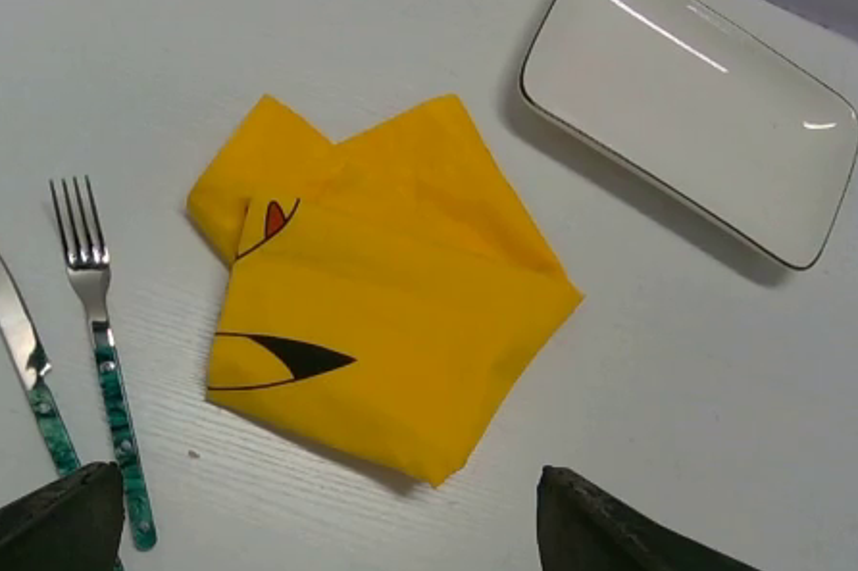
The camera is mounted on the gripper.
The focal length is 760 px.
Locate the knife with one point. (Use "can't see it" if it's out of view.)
(4, 329)
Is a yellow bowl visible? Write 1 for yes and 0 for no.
0
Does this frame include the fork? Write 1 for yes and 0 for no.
1
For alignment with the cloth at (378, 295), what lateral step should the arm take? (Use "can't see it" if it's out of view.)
right by 1.8 cm
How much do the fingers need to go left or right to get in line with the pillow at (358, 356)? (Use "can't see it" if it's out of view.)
can't see it
